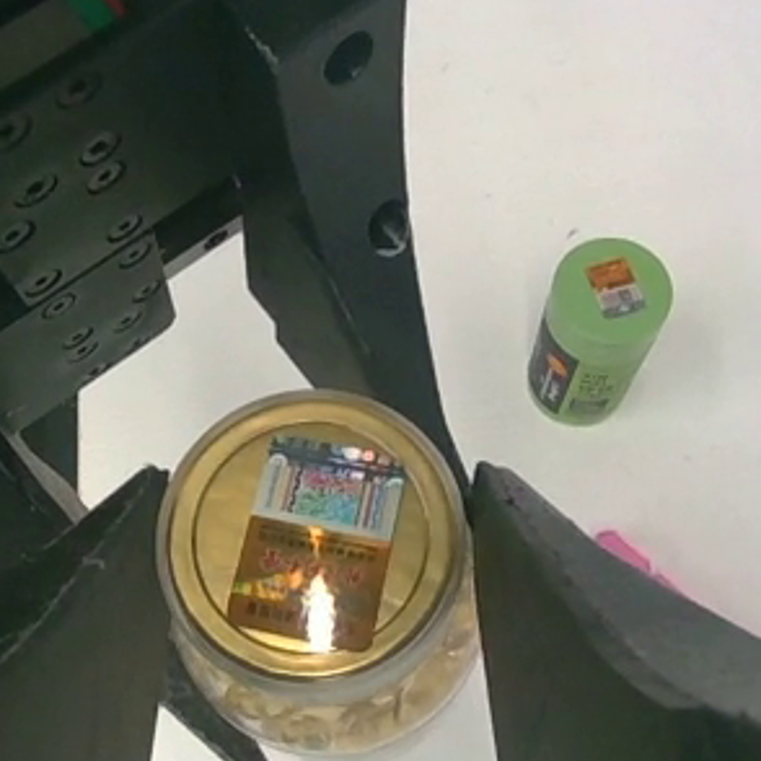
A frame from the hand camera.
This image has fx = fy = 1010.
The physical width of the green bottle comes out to 4.4 cm.
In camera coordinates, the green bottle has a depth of 41.5 cm.
